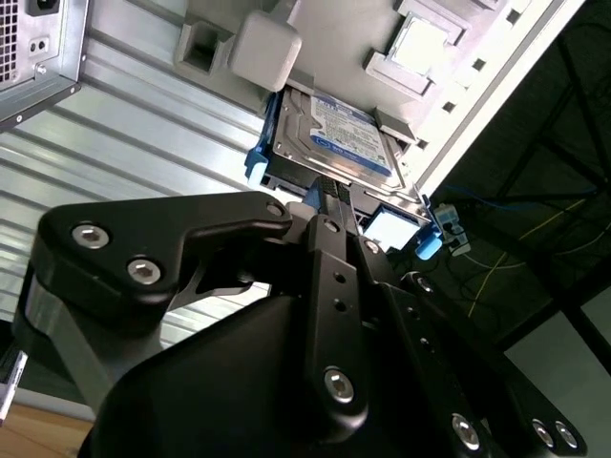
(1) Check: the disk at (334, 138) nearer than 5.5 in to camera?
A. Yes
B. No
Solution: B
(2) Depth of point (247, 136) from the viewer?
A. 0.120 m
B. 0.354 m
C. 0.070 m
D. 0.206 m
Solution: B
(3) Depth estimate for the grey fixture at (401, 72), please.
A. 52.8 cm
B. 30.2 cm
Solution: B
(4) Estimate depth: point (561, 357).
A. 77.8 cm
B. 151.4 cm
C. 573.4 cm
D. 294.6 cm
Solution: B
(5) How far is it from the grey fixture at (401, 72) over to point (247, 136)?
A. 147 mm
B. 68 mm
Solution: A
